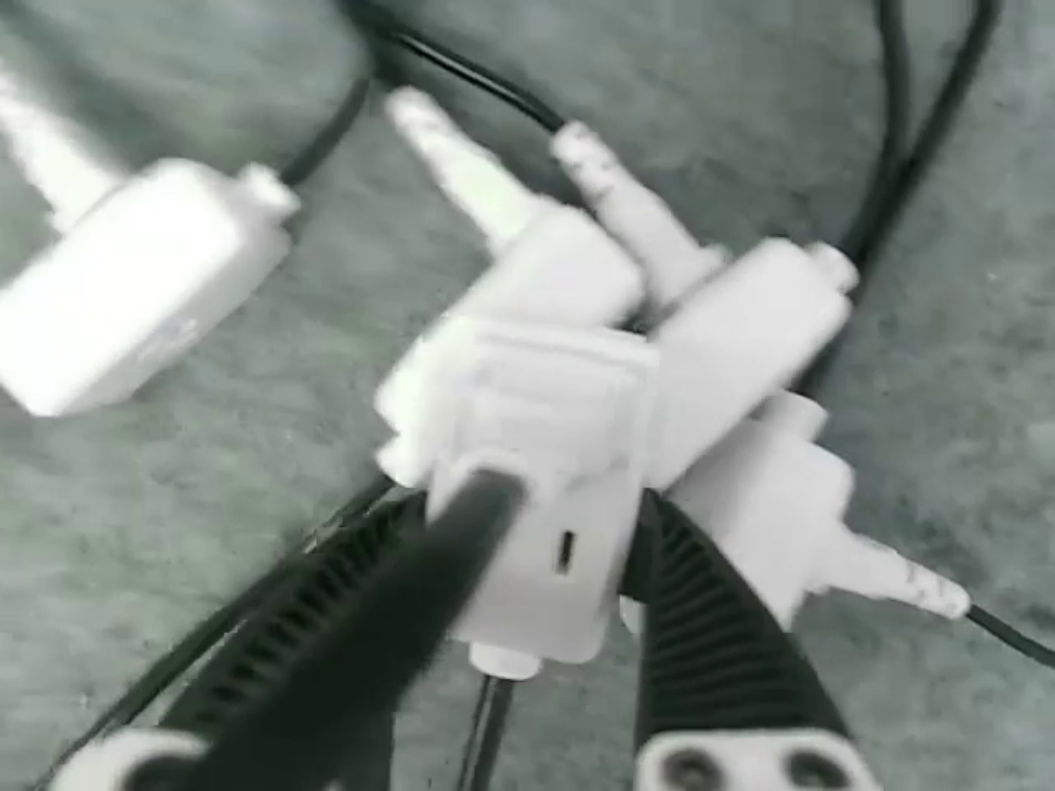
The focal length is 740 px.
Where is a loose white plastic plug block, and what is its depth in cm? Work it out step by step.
Location: (142, 297)
Edges: (84, 214), (192, 344)
Span in the image = sqrt((192 - 84)^2 + (344 - 214)^2) = 169 px
Actual span ≈ 3.1 cm
Depth = focal length * actual span / span in the image = 740 * 3.1 / 169 = 13.6 cm
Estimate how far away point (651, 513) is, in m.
0.118
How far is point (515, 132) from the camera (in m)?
0.150
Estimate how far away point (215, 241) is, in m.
0.125
